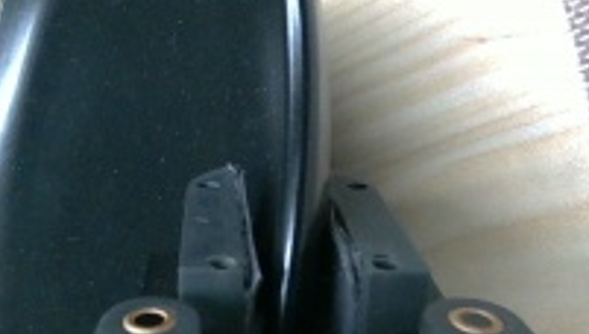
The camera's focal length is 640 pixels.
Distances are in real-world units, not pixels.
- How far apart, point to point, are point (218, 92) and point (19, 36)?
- 11.3 centimeters
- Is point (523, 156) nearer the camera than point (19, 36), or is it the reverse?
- point (523, 156)
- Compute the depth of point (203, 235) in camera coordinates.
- 8.2 centimeters
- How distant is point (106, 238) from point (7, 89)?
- 8.9 centimeters
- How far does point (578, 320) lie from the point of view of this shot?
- 12.3 centimeters
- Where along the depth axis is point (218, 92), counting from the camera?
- 15.9 centimeters
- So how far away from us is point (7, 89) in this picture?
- 23.0 centimeters
